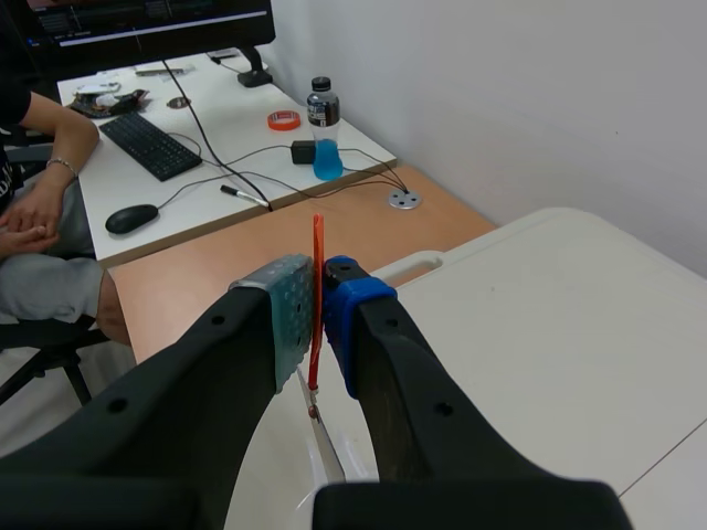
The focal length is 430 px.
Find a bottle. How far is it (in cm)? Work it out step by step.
Location: (323, 102)
Endpoints: (321, 77), (329, 180)
Span in pixels = √((329 - 321)² + (180 - 77)²) = 103 px
Actual span ≈ 22.6 cm
Depth = focal length × actual span / span in pixels = 430 × 22.6 / 103 = 94.3 cm
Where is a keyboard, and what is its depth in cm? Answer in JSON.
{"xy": [148, 144], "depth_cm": 111.2}
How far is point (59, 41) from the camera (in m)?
1.017
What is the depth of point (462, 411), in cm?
6.5
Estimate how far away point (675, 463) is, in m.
0.329
